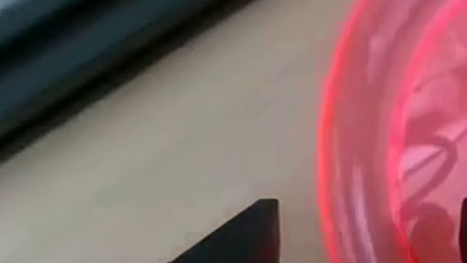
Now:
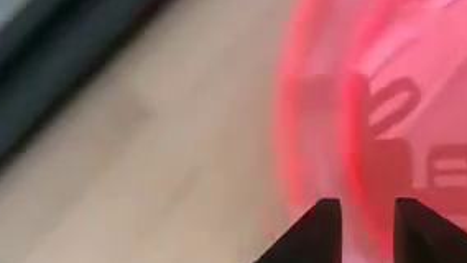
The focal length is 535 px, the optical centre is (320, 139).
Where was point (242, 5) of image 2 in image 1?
out of view
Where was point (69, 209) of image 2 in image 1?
out of view
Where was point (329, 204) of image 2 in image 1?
on the gripper
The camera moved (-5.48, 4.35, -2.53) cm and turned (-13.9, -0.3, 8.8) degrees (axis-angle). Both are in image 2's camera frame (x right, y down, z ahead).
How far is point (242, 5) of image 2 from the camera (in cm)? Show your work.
Same point in image 1: out of view, so can't triangulate
Estimated depth ≈ 14.8 cm
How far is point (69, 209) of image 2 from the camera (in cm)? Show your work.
Same point in image 1: out of view, so can't triangulate
Estimated depth ≈ 14.9 cm
